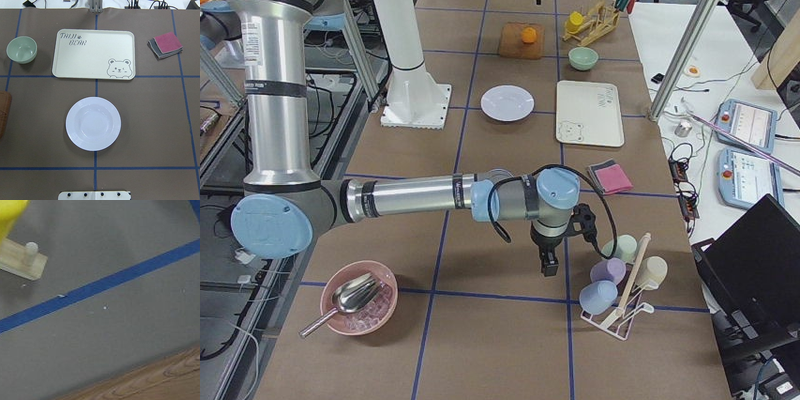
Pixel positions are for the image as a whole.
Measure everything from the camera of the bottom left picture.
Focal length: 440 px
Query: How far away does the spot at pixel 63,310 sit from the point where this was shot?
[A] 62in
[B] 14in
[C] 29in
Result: B
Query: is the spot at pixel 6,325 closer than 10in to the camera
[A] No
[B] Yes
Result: A
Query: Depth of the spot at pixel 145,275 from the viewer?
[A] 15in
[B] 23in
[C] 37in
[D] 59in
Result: A
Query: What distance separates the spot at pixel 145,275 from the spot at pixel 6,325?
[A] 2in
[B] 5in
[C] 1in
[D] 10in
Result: B
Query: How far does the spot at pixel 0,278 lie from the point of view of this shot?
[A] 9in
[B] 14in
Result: B
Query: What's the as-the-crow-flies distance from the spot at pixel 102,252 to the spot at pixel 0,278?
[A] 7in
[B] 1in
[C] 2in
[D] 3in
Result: D
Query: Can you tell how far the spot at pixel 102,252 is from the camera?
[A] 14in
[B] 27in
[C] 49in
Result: A
